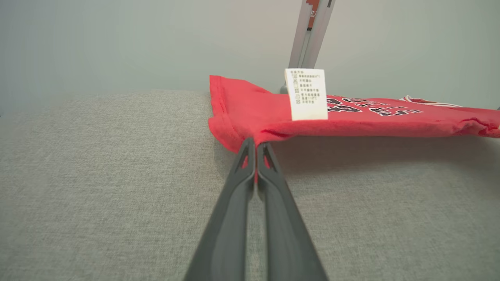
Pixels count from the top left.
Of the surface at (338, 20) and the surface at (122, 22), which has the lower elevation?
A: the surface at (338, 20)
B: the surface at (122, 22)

B

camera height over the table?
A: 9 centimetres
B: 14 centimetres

B

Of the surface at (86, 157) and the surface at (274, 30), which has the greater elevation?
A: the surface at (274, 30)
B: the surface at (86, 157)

A

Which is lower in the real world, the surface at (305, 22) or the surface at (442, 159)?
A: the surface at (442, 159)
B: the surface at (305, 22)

A

